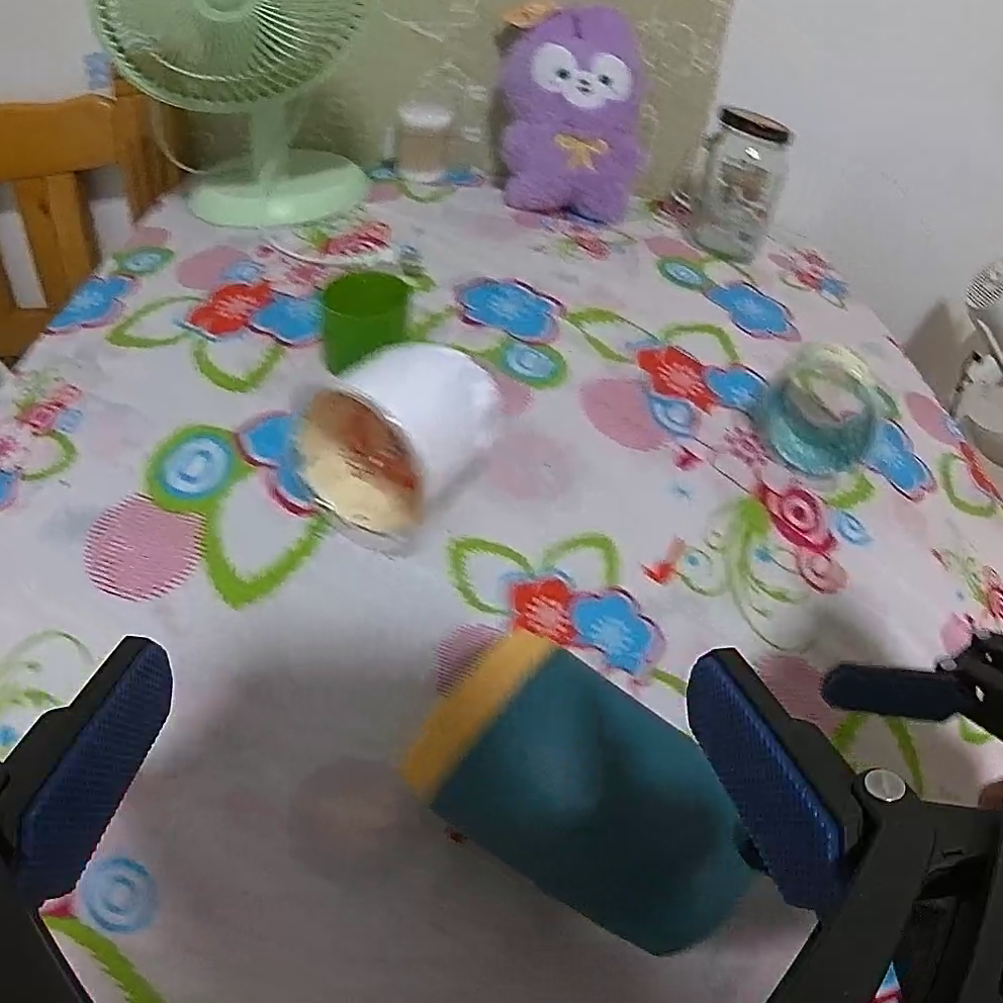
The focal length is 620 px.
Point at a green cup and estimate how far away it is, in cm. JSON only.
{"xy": [365, 322], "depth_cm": 32.2}
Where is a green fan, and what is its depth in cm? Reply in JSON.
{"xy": [239, 33], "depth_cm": 34.6}
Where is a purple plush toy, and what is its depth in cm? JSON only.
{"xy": [577, 114], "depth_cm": 48.5}
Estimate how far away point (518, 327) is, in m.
0.40
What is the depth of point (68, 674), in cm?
21.2
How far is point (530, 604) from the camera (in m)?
0.26
